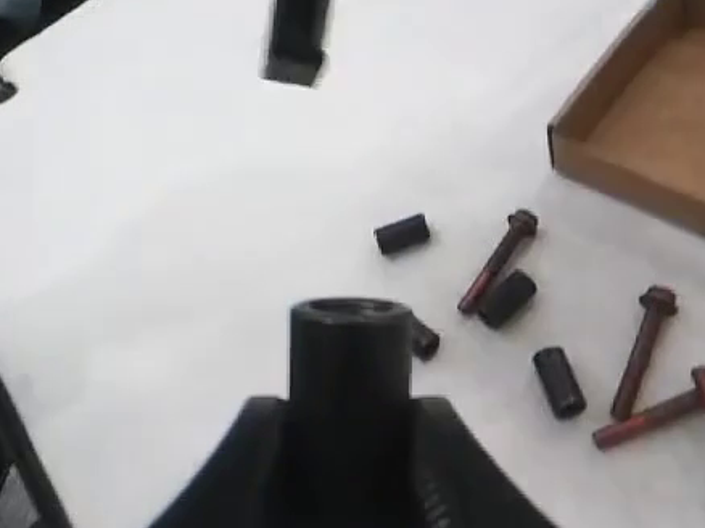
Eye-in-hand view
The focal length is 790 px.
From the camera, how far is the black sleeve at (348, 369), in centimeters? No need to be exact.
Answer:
11 cm
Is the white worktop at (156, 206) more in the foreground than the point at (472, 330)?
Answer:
nope
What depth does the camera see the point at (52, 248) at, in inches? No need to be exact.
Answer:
23 in
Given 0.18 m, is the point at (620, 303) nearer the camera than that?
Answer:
nope
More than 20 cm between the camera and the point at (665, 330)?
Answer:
yep
